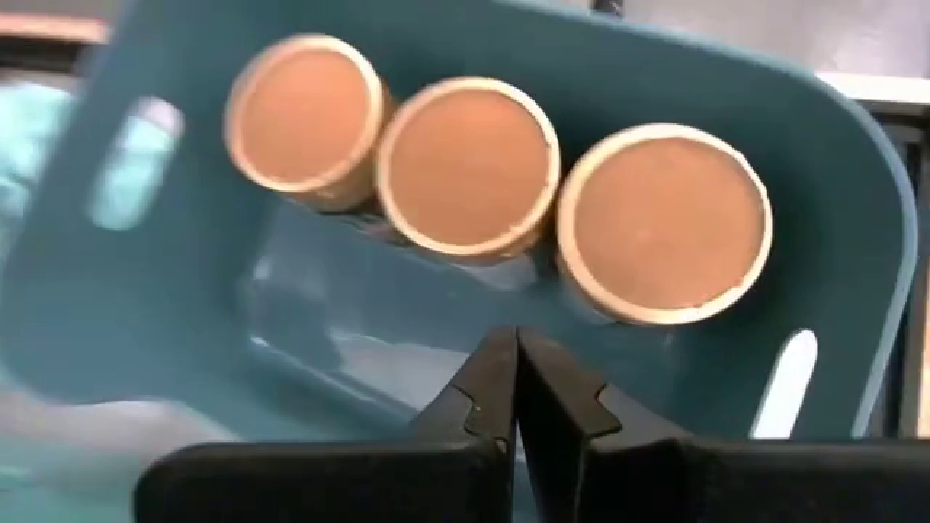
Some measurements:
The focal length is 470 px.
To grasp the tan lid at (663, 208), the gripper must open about 5.8 centimetres.
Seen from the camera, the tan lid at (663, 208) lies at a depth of 13.6 centimetres.
